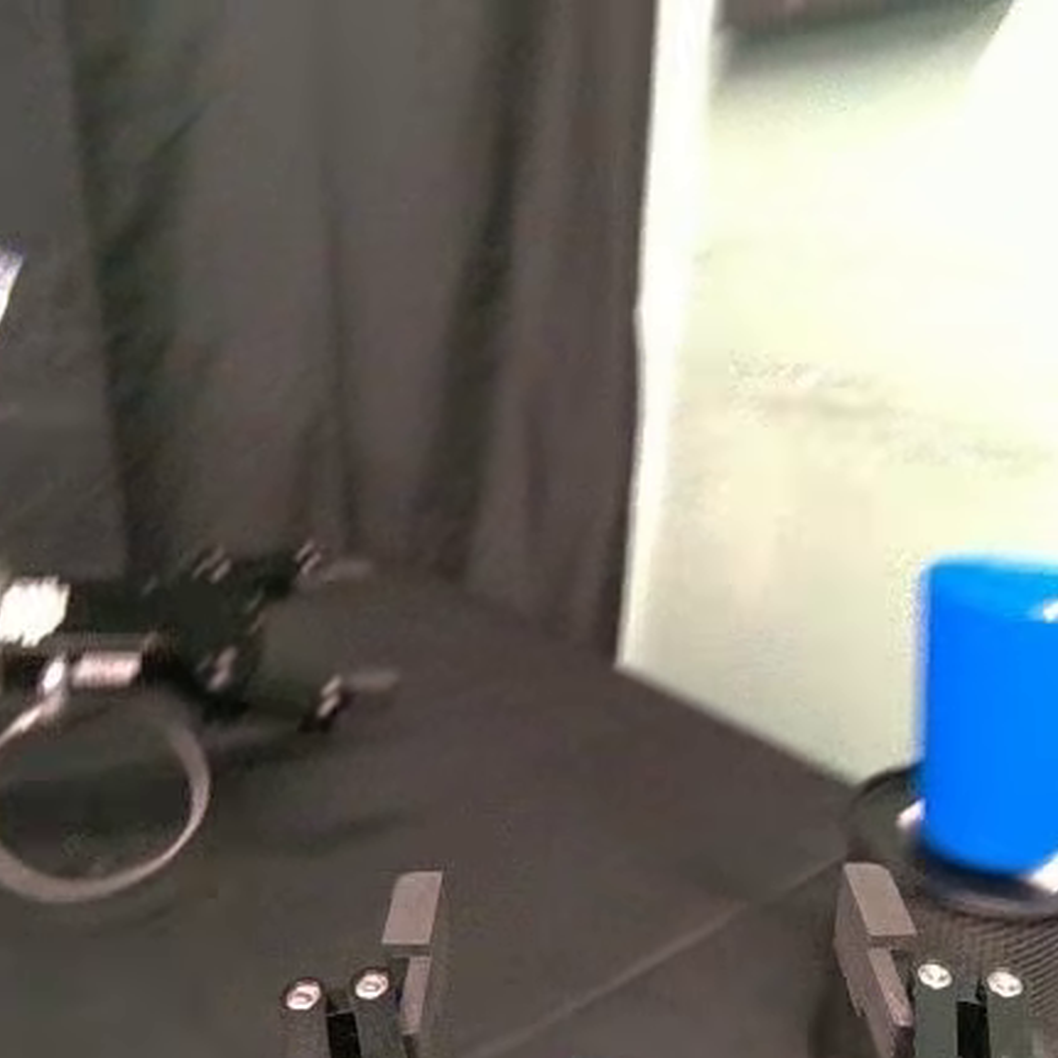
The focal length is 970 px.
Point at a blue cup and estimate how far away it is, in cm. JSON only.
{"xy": [1032, 644], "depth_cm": 24.8}
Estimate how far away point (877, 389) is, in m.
0.817
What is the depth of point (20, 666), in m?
0.370
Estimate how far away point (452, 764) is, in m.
0.536
